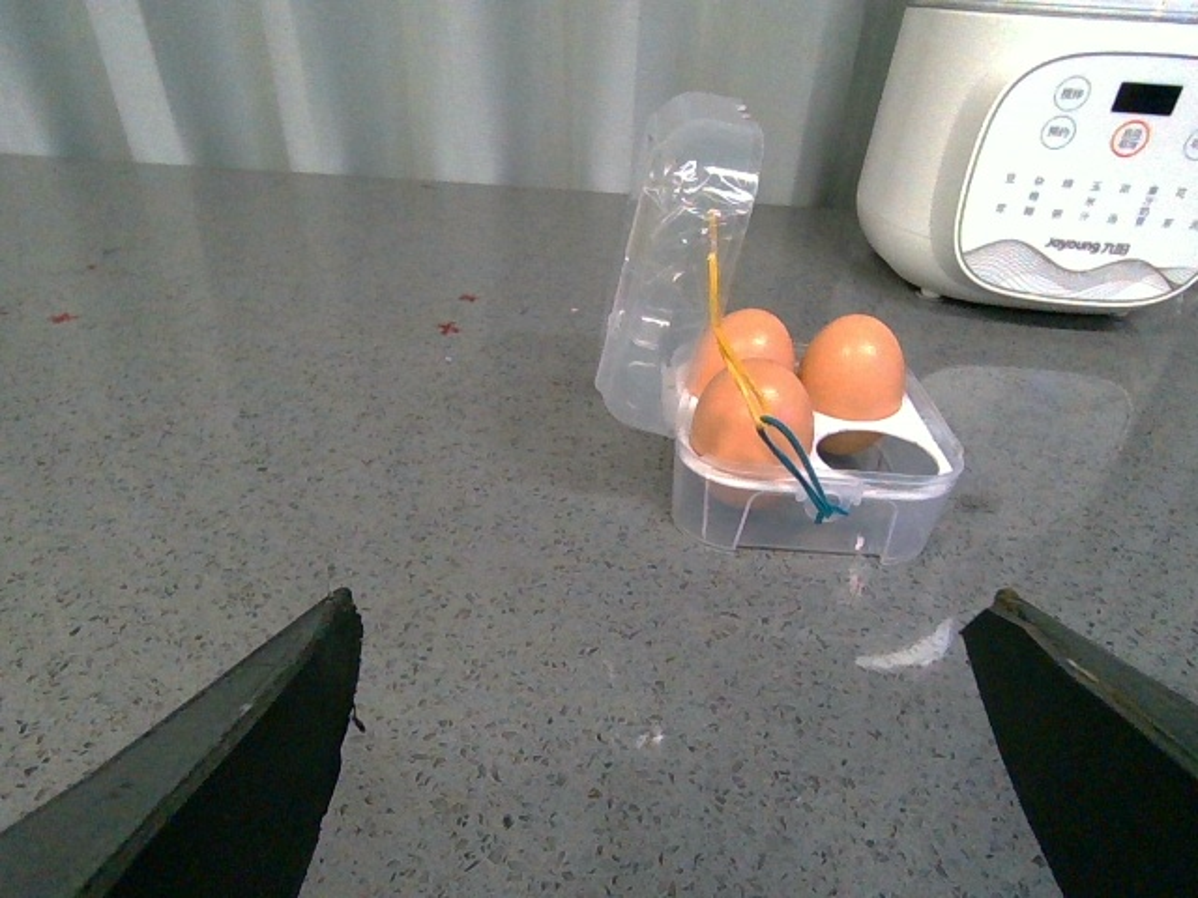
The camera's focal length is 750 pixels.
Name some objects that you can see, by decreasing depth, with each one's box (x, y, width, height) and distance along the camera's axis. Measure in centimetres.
- white rice cooker: [857, 0, 341, 312], 40.7 cm
- brown egg: [689, 309, 107, 86], 28.5 cm
- brown egg: [799, 314, 107, 141], 28.3 cm
- brown egg: [691, 359, 123, 118], 25.7 cm
- clear plastic egg carton: [672, 372, 292, 191], 25.1 cm

